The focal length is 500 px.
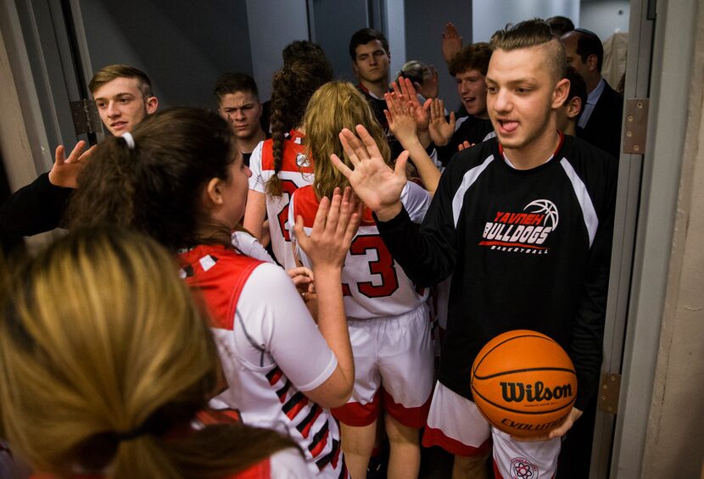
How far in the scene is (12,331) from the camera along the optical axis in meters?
0.59

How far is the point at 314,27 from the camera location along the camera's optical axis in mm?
4723

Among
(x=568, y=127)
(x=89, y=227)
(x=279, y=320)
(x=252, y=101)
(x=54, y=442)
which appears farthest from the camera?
(x=252, y=101)

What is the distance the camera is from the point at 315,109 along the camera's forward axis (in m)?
1.86

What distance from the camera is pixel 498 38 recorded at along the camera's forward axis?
5.36 ft

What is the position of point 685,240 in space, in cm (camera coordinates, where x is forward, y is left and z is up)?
(141, -94, 0)

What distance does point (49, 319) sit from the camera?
58 cm

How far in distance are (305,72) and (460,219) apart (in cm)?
114

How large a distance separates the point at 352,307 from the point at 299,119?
0.94 metres

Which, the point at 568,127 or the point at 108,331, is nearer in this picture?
the point at 108,331

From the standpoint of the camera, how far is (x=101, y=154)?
1047mm

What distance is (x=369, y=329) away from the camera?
6.52 ft

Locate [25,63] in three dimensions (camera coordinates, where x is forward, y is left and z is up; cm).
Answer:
(211, 138, 74)

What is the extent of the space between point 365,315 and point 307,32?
348 cm

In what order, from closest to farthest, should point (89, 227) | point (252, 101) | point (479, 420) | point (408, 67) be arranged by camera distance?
1. point (89, 227)
2. point (479, 420)
3. point (252, 101)
4. point (408, 67)

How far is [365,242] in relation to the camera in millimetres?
1854

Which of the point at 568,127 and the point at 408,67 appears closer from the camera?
the point at 568,127

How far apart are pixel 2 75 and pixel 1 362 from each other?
6.91 feet

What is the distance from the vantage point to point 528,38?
155 cm

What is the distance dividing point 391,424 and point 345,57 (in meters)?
4.82

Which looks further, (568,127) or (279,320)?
(568,127)

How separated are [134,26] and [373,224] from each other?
1959 mm

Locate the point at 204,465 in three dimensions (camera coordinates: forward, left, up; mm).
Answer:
(622, 183, -282)
